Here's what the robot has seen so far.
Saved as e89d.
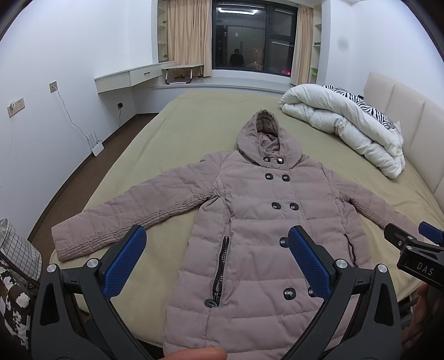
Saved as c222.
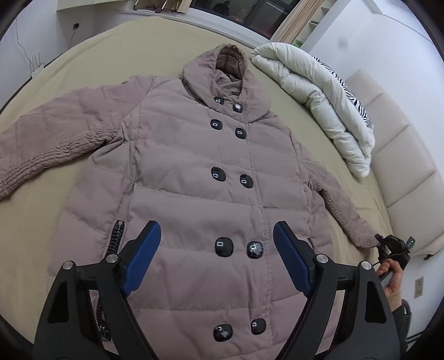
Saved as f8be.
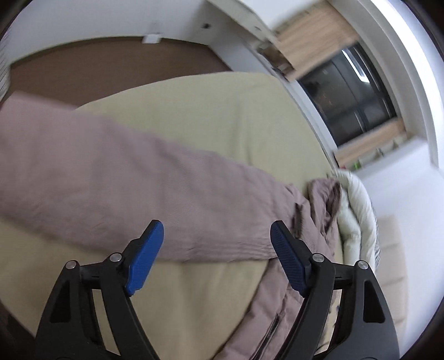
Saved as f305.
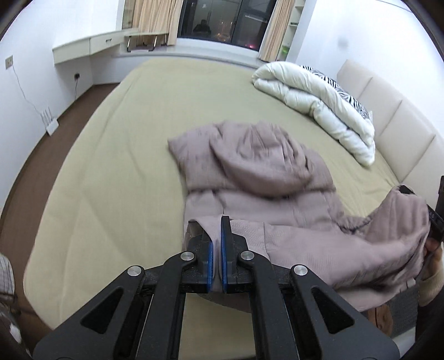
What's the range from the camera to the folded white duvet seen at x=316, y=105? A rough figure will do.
~0.8 m
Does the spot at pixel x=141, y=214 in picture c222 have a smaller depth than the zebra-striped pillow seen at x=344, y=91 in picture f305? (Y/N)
Y
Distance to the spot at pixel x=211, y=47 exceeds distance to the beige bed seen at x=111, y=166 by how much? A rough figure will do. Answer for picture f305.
~2.0 m
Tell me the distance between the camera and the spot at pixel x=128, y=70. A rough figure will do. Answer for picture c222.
~0.3 m
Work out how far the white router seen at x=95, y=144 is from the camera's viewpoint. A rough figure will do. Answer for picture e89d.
~1.6 m
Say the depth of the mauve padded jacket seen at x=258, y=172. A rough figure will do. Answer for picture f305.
~0.4 m
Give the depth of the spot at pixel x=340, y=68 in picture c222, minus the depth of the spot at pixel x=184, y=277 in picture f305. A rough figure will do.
1.5 m
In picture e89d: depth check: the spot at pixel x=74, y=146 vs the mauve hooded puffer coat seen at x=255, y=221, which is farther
the spot at pixel x=74, y=146
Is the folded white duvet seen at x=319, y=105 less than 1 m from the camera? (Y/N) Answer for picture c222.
Y
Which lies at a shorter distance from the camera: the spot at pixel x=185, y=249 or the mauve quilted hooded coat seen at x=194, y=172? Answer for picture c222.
the spot at pixel x=185, y=249
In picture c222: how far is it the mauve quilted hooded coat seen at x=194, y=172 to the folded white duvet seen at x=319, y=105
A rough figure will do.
~0.8 m
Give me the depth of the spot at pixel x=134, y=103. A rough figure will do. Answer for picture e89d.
~2.2 m
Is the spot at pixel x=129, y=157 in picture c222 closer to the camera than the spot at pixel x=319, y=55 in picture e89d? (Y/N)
Y
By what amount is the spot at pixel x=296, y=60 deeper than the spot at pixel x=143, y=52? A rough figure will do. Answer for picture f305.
~0.3 m
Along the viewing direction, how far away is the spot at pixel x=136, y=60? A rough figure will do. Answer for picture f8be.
~1.0 m
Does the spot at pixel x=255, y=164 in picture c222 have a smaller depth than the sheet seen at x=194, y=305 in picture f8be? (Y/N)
N
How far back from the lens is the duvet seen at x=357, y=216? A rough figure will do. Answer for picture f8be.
~0.8 m
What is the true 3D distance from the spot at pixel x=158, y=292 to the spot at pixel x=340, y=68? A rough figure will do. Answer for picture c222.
~2.9 m
